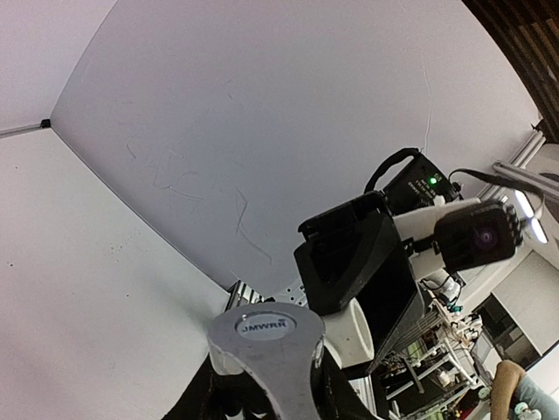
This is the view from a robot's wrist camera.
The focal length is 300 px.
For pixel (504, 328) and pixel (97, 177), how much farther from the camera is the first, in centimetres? 306.3 cm
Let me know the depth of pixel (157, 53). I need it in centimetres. 63.0 cm
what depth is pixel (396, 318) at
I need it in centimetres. 14.9 cm
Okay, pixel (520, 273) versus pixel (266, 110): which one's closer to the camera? pixel (266, 110)
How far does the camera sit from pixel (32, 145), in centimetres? 57.7 cm
